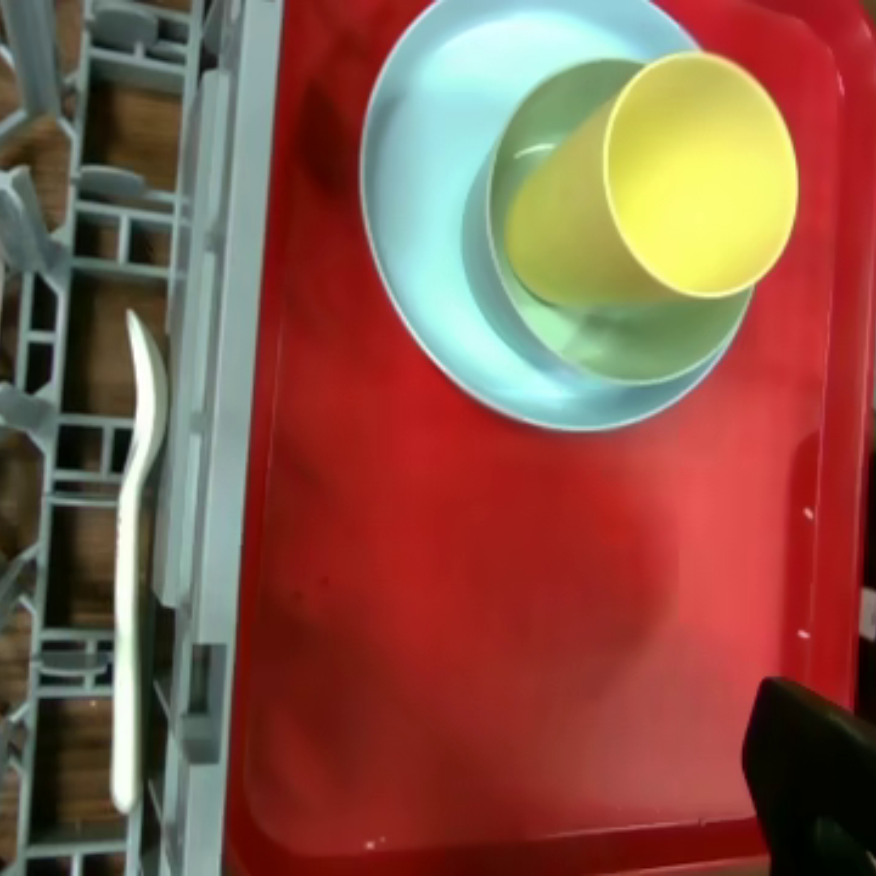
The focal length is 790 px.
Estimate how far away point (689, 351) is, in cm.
29.3
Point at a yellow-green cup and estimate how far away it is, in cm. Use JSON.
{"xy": [650, 217], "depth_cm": 28.5}
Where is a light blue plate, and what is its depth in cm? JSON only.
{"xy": [483, 47], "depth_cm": 31.3}
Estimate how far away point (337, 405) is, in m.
0.301
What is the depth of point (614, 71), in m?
0.284
